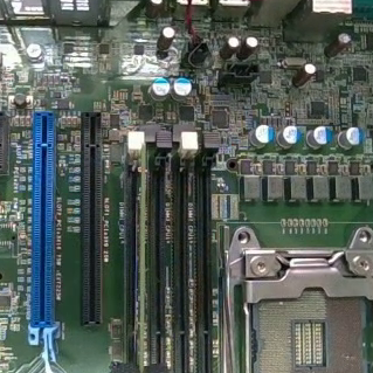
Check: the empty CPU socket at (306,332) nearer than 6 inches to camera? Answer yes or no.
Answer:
No
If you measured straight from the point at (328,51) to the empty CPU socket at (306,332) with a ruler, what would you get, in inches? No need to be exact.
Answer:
Taking depth into account, the point at (328,51) and the empty CPU socket at (306,332) are 5 inches apart.
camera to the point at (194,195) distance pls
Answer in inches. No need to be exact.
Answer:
From the viewpoint of this photo, the point at (194,195) is 8 inches away.
